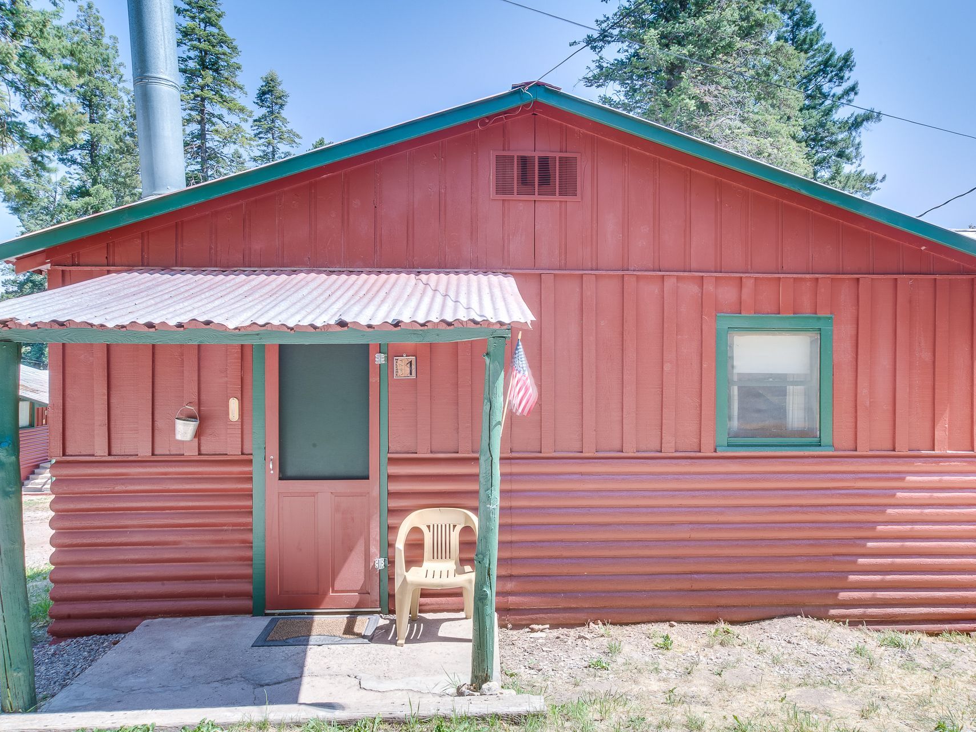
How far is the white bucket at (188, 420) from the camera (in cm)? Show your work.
Edges: (187, 404), (187, 441)
Physical size ≈ 29.7 cm
Apparent size = 441 − 404 = 37 px
Focal length ≈ 590 px
Depth = focal length × physical size / apparent size = 590 × 29.7 / 37 = 473.6 cm
